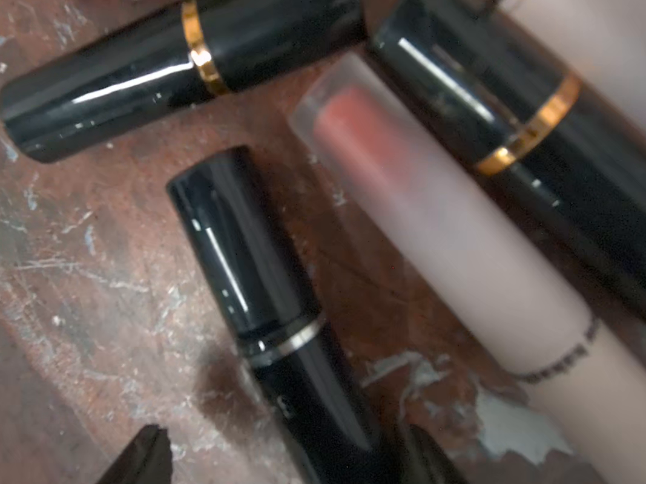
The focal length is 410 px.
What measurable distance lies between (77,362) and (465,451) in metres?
0.103

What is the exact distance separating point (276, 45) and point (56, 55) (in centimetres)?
6.5

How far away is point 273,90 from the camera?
0.091 metres

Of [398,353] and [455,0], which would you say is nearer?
[455,0]

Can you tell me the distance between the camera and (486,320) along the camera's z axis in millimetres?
79

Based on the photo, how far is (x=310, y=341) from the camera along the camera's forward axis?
83mm

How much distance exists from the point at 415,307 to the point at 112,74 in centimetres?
7.9

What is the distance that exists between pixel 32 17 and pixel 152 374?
9.3 cm

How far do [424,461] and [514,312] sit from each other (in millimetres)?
32

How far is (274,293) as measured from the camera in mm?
80

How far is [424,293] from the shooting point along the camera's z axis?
9.5 cm

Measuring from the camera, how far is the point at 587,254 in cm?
7.7

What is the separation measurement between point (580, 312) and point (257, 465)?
8.2 cm

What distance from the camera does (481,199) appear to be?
0.253 feet

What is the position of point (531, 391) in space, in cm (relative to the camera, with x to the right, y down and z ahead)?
(3.8, 2.5, 8.3)

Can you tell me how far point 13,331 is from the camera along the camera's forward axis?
0.370ft

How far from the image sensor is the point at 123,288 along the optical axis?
0.346 ft

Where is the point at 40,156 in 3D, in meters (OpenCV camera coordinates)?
(-0.064, -0.018, 0.085)

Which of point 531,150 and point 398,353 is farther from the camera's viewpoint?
point 398,353

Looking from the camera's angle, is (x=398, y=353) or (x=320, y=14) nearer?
(x=320, y=14)

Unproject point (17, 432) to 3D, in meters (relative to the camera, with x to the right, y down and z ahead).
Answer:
(-0.094, 0.054, 0.119)
